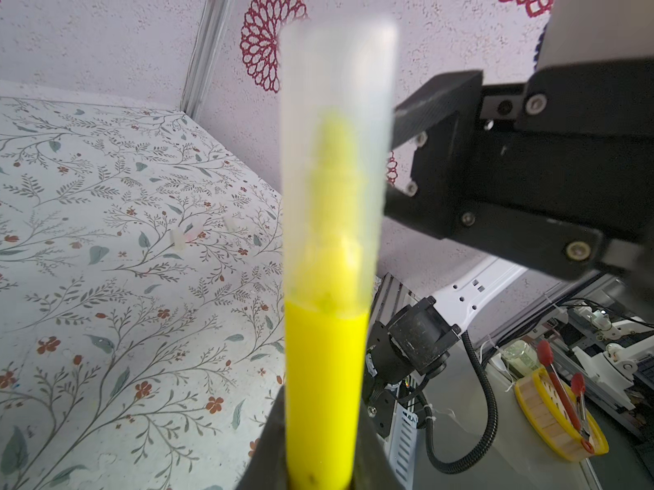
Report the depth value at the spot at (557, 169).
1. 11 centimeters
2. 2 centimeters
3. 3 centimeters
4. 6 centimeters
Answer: 1.
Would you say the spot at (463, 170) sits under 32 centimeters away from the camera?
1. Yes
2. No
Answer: 1.
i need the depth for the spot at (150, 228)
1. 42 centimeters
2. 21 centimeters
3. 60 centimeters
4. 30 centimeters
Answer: 1.
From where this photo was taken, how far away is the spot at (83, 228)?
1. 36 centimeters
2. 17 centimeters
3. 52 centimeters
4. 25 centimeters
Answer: 1.
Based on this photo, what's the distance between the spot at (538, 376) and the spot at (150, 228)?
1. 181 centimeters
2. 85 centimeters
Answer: 2.
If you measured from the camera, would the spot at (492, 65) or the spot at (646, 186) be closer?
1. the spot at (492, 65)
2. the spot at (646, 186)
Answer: 2.
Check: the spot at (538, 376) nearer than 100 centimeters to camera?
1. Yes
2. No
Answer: 1.
